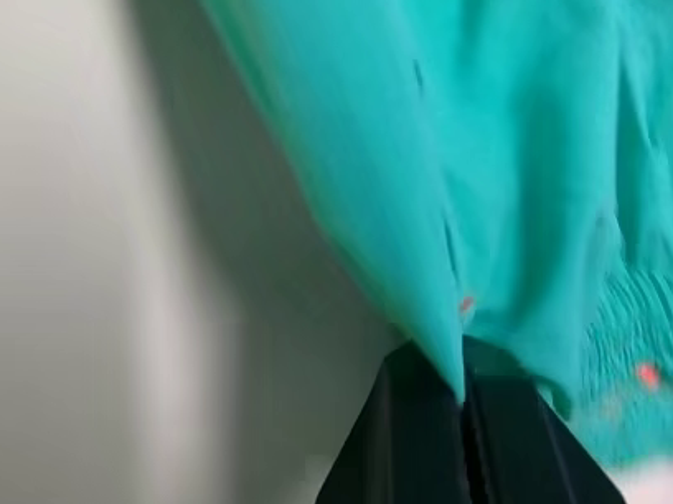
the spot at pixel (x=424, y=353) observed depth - 7.5 cm
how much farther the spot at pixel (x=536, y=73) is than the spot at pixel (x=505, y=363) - 3.4 cm
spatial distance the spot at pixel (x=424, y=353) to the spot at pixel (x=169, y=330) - 3.7 cm
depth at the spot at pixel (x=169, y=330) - 9.0 cm
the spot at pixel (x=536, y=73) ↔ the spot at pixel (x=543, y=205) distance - 2.3 cm
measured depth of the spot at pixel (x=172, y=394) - 9.0 cm
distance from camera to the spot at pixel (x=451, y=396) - 7.0 cm
